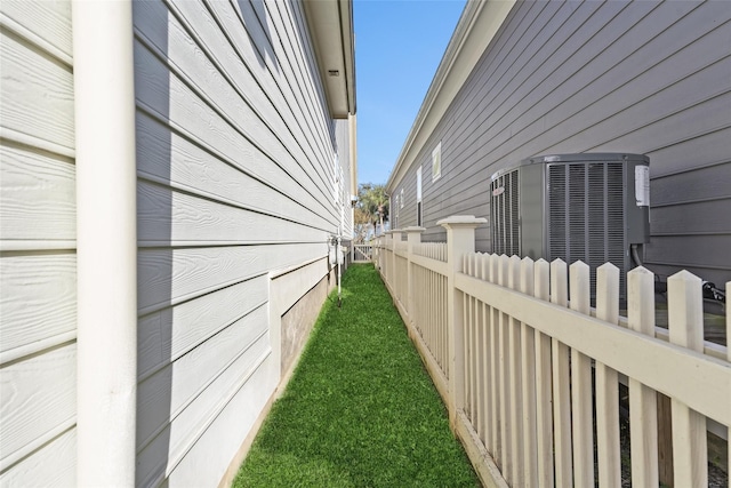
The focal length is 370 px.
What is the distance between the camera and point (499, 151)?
15.9 ft

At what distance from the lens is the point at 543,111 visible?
12.5 ft

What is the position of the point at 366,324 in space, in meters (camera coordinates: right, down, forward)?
(0.01, 1.04, 4.84)

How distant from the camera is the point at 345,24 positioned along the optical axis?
4.79m

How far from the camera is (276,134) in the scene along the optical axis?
2.80 metres

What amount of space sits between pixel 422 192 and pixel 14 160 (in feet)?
32.6

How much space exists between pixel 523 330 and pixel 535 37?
3778 mm

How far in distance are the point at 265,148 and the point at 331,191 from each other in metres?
5.39

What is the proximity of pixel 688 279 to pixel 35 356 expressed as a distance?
54.4 inches

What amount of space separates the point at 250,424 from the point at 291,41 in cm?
317

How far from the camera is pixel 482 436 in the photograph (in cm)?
191

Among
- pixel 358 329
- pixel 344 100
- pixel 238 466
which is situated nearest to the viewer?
pixel 238 466

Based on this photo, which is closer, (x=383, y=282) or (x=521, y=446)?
(x=521, y=446)

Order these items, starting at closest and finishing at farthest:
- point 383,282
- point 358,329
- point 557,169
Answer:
point 557,169, point 358,329, point 383,282

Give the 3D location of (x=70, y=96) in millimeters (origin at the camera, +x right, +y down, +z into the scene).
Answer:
(-721, -360, 906)

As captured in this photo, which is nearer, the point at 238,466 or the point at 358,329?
the point at 238,466

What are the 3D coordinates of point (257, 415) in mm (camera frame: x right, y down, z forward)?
(-640, 1015, 2197)

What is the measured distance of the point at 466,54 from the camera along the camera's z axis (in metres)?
5.75

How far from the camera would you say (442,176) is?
7.84m

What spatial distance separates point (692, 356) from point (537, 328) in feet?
1.95

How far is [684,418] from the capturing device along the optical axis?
76 cm

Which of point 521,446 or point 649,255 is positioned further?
point 649,255

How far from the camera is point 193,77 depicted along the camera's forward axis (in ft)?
4.78
